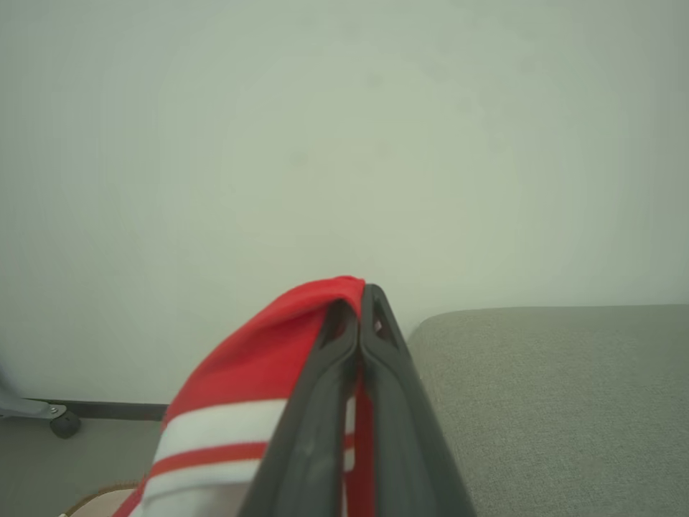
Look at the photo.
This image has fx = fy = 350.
Between point (x=575, y=369) and point (x=20, y=315), the more distant from the lens is point (x=20, y=315).
Along the camera's viewing axis, point (x=364, y=318) is 89mm out.
The z-distance from the camera to point (x=191, y=34) is 588mm.
The range from the camera to point (x=94, y=174) is 684mm.
